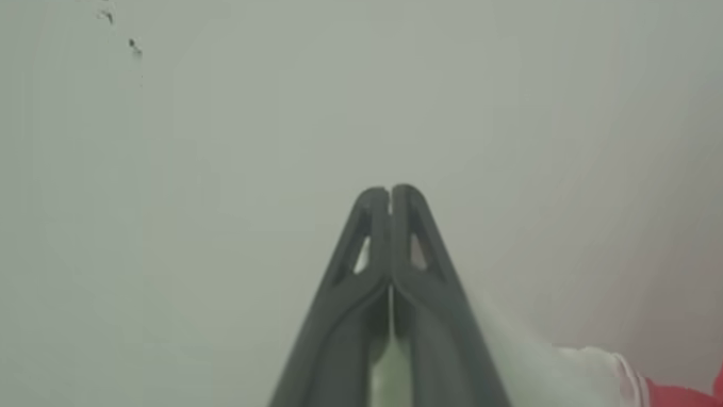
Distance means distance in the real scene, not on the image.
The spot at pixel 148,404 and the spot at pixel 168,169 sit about 14.3 cm from each other.
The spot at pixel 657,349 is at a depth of 37.7 cm.
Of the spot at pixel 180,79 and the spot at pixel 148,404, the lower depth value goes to the spot at pixel 148,404.
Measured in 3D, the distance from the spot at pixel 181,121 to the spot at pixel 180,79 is 2.8 cm.
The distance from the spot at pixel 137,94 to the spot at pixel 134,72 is 1.4 cm.
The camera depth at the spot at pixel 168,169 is 35.3 cm.
